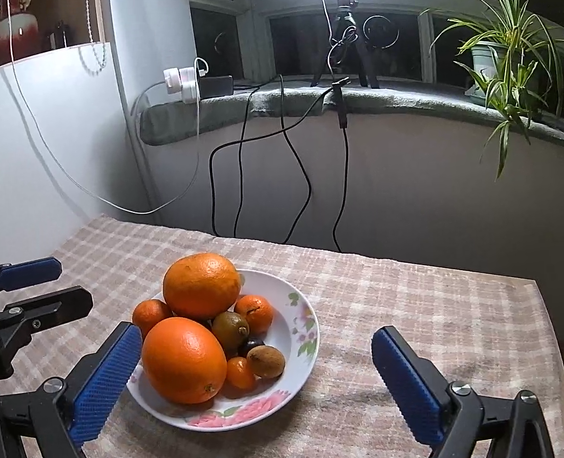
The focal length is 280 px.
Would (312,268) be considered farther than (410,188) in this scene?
No

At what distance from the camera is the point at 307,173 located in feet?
1.566

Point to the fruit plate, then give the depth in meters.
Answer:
(299, 338), 0.230 meters

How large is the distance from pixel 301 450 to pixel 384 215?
382 mm

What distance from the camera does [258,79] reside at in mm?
1129

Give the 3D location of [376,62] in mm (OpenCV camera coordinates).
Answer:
(397, -677, 970)

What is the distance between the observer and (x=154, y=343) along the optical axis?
0.182 meters

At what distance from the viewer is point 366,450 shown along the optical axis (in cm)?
15.4

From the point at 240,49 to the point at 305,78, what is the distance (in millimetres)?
307

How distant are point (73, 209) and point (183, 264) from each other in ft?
1.396

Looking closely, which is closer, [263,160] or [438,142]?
[438,142]

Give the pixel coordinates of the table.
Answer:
(483, 296)

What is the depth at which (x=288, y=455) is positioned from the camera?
156 millimetres

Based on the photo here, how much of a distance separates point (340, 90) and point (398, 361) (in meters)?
0.385

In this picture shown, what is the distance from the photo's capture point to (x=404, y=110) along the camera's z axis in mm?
359

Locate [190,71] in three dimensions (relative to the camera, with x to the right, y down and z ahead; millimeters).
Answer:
(-167, -305, 463)

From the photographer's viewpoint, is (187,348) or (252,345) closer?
(187,348)

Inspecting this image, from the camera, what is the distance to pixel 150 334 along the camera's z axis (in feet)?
0.636

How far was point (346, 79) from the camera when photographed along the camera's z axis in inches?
15.21
